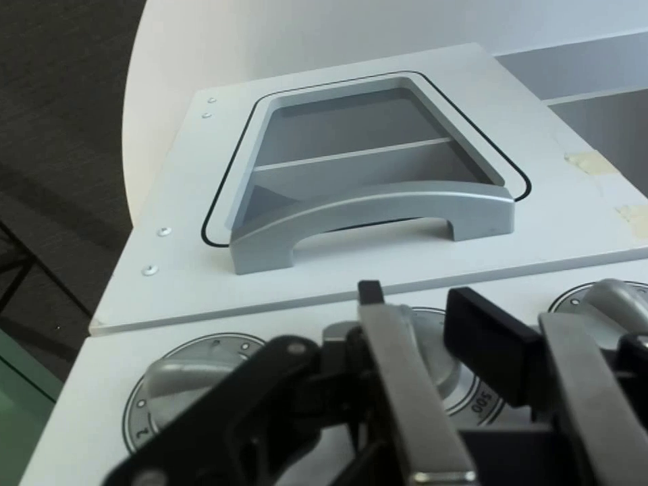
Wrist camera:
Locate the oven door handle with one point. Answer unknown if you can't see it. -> (372,209)
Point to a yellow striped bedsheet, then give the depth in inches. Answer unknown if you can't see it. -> unknown
